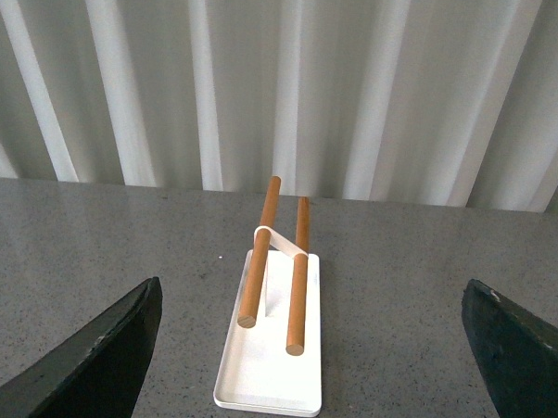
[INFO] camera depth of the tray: 39.2 centimeters
